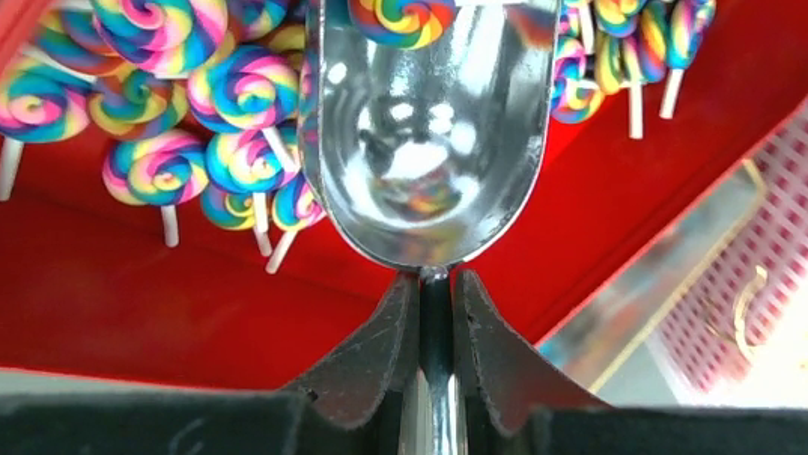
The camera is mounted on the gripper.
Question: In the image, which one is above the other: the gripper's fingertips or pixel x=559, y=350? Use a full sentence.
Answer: In the image, the gripper's fingertips are above pixel x=559, y=350.

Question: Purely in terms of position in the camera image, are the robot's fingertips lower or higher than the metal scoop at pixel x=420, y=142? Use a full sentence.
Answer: In the camera image, the robot's fingertips appear lower than the metal scoop at pixel x=420, y=142.

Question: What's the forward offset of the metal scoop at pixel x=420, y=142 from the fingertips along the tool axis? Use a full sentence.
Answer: The approach depth from the fingertips to the metal scoop at pixel x=420, y=142 is about 0.4 in.

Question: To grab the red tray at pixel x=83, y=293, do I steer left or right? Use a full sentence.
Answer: The side of the gripper that the red tray at pixel x=83, y=293 is on is the left.

